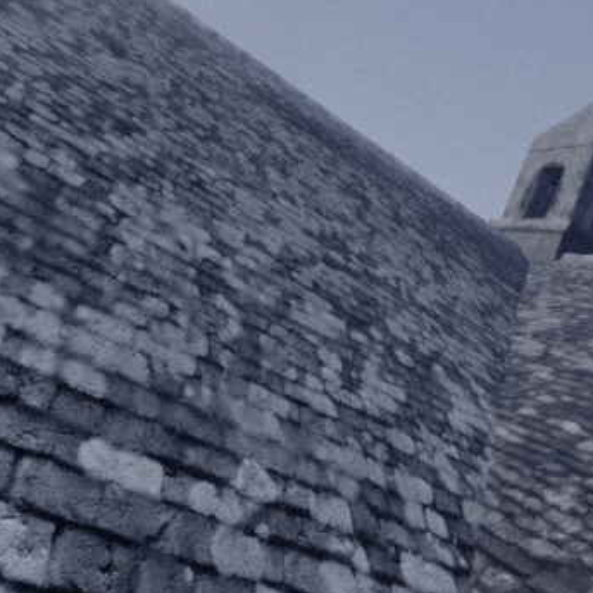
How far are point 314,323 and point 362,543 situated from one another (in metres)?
1.94

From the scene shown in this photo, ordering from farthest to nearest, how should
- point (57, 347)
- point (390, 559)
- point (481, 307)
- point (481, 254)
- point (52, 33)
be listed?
point (481, 254) → point (481, 307) → point (52, 33) → point (390, 559) → point (57, 347)

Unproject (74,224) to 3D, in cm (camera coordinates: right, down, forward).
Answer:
(-170, -55, 399)

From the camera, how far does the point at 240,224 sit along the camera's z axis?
18.3 feet

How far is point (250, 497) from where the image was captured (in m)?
3.75

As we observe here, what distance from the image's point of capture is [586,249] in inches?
495

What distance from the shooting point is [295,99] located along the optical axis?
9539 millimetres

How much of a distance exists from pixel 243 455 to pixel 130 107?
3.76 metres

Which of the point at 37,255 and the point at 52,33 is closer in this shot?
the point at 37,255

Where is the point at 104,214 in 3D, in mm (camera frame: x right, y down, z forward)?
(-1574, -677, 4277)

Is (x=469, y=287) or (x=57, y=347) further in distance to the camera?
(x=469, y=287)

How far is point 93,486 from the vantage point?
119 inches

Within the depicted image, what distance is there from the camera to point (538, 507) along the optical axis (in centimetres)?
543

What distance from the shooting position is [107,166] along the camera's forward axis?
15.3 feet

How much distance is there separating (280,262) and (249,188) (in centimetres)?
107

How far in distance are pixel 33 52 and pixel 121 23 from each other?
2.31m

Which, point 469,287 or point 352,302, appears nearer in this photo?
point 352,302

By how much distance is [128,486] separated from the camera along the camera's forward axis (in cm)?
317

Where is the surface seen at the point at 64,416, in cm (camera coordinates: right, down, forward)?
(-134, 68, 311)

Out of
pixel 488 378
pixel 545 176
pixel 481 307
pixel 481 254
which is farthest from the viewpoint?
pixel 545 176

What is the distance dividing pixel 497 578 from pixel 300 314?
2.51 metres

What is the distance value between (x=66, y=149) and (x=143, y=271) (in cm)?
133

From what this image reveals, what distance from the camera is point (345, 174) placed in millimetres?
8626
